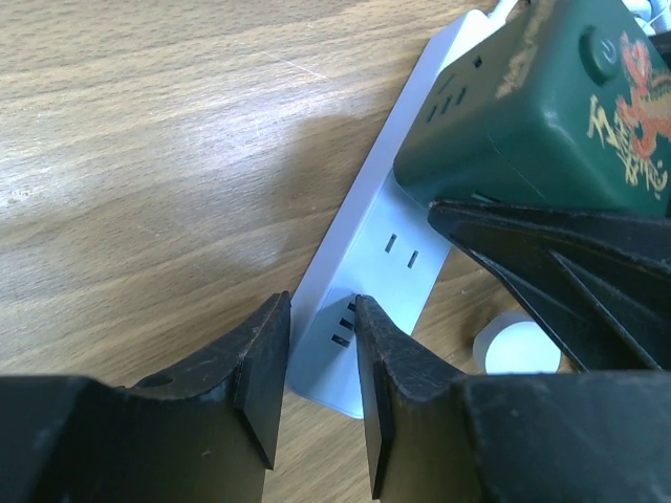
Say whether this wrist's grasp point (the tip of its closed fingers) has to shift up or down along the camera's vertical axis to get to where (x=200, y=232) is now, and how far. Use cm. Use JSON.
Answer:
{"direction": "up", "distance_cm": 2.5}

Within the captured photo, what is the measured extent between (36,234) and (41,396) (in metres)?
0.12

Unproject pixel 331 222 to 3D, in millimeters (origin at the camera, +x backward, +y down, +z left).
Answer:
(-174, -15, 3)

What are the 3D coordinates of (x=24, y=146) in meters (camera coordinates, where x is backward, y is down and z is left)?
(-0.122, -0.033, 0.094)

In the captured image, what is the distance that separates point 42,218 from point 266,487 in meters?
0.10

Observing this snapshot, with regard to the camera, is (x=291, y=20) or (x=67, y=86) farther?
(x=291, y=20)

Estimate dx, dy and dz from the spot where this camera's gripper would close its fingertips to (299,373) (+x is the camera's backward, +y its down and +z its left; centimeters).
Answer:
(0.7, 2.4, 0.8)

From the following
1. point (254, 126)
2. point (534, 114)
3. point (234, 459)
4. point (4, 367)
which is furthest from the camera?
point (254, 126)

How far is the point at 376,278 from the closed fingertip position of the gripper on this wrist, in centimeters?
2.2

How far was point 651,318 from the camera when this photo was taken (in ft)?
0.34

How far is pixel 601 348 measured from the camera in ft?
0.40

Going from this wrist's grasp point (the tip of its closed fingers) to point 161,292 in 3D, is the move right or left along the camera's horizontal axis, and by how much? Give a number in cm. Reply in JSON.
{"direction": "left", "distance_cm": 5.6}

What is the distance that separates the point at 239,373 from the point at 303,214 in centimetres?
9.6

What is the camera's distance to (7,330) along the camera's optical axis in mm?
122

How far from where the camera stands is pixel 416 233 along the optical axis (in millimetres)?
159

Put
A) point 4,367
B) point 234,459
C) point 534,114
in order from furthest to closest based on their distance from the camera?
point 4,367 → point 534,114 → point 234,459

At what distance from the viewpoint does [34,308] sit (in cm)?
12.5

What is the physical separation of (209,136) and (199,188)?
0.75 inches

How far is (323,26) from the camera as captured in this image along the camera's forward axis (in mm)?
167

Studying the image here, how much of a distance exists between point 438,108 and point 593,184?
0.05 meters

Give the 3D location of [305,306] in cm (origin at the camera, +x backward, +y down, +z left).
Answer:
(-15.0, 1.8, 1.2)

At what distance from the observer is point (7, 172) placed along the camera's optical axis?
120mm

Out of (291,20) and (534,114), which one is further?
(291,20)

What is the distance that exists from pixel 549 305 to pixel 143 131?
0.14 m

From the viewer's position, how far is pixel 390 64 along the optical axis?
0.605 ft

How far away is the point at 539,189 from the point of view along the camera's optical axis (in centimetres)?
10.5

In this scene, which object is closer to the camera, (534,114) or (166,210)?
(534,114)
